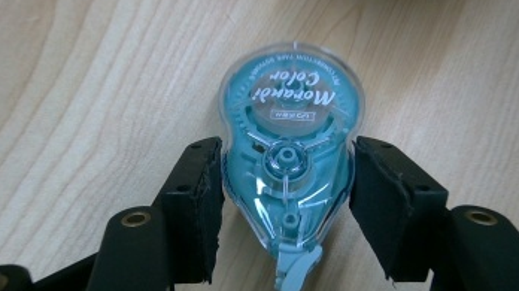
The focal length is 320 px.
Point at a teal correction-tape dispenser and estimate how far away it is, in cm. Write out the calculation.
Pixel: (290, 93)
Edge pixels: (222, 172), (352, 172)
Span in pixels = 352 - 222 = 130 px
Real span ≈ 3.9 cm
Distance = focal length × real span / span in pixels = 320 × 3.9 / 130 = 9.6 cm
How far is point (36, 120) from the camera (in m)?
0.128
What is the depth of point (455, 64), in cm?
13.8
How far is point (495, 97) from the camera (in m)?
0.135
